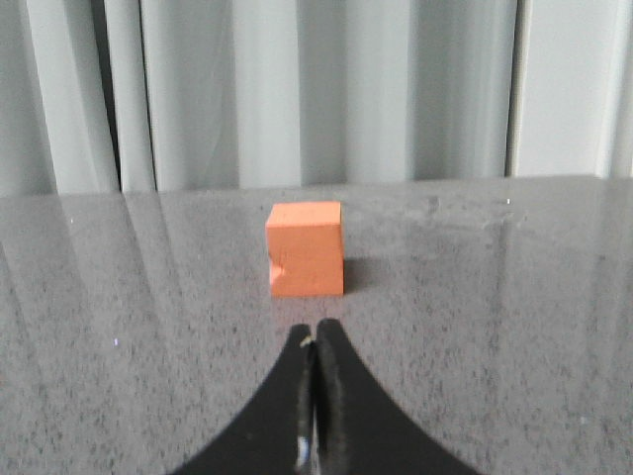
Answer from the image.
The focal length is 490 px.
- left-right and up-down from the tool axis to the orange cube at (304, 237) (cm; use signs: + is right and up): [-1.2, -6.9]
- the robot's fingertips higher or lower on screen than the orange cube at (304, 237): lower
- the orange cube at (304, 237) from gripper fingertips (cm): 26.2
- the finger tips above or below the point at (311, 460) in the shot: above
